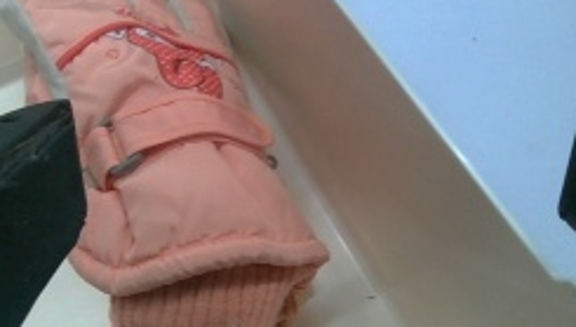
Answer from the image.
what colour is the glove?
it's a peachy pink.
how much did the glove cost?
i can't tell what it cost from a photo.
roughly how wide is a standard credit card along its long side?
about 8.6 cm
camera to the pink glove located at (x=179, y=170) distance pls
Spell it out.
seventeen centimetres
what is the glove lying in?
it's lying in a pale, straight-sided container, maybe a box or a drawer.
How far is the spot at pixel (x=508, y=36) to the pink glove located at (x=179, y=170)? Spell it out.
twenty-five centimetres
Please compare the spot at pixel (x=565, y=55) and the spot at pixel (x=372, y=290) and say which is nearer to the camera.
the spot at pixel (x=372, y=290)
